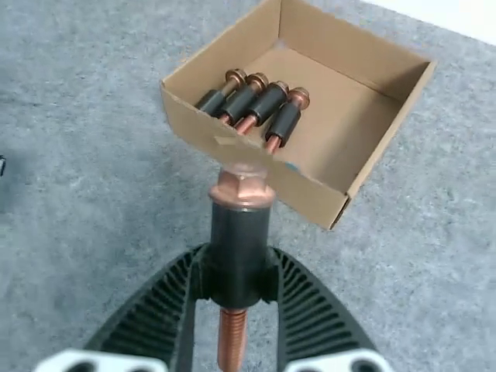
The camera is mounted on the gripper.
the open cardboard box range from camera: 32.8 centimeters
